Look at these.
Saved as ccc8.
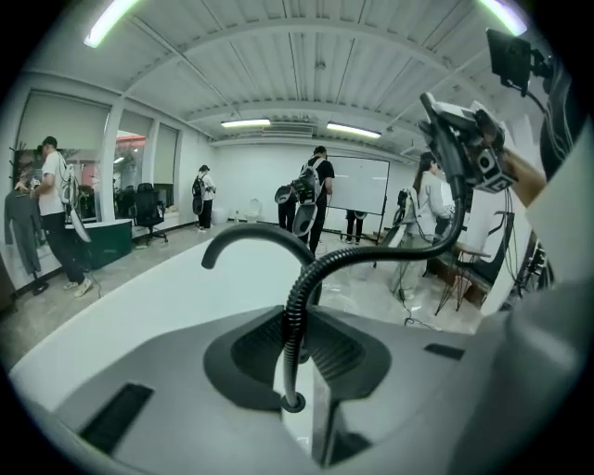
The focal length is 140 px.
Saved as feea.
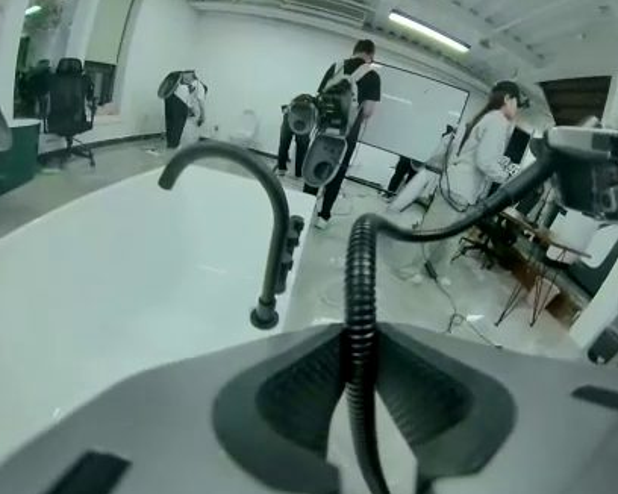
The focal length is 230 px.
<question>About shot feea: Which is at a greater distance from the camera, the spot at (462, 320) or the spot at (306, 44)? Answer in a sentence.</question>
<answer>The spot at (306, 44) is deeper.</answer>
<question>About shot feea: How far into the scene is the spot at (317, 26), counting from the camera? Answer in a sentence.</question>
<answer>The spot at (317, 26) sits about 2.77 meters away.</answer>
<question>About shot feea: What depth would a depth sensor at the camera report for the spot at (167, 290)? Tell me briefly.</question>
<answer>Roughly 0.96 meters from the viewpoint.</answer>
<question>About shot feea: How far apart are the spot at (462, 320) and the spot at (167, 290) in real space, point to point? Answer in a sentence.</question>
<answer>It's about 1.74 meters.</answer>
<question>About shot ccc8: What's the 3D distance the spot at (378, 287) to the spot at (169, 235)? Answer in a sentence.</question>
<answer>I'd say 3.89 meters.</answer>
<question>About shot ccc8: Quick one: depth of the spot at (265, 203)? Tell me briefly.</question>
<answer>4.01 meters from the camera.</answer>
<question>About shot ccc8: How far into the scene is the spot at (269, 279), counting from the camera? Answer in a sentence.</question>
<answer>It's 0.99 meters away.</answer>
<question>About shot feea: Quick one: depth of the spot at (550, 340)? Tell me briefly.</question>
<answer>1.20 meters or so.</answer>
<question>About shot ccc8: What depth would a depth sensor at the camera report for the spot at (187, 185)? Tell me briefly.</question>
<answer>Looks like 3.01 meters.</answer>
